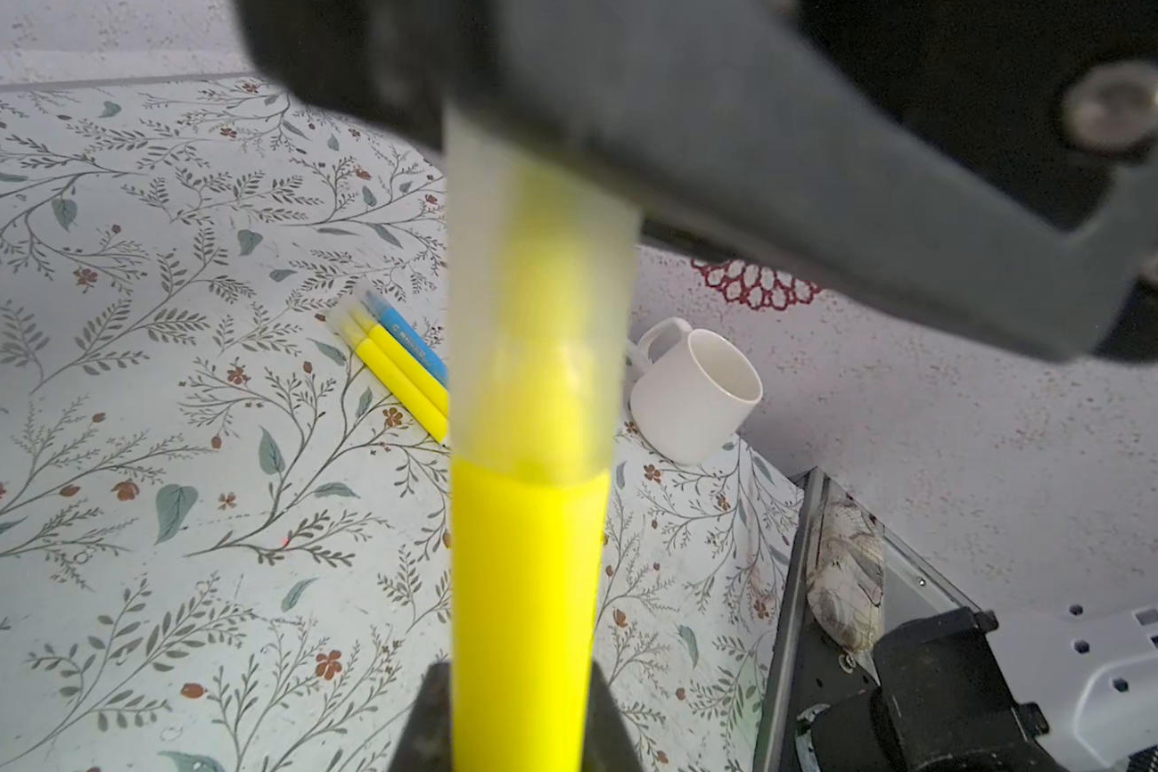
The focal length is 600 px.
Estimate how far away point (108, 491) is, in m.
0.31
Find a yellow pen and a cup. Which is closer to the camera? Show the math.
Yellow pen: at (521, 611), depth: about 5.7 cm
Cup: at (696, 398), depth: about 51.3 cm
Depths: 5.7 < 51.3
Answer: yellow pen
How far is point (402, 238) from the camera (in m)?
0.55
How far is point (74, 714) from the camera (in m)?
0.25
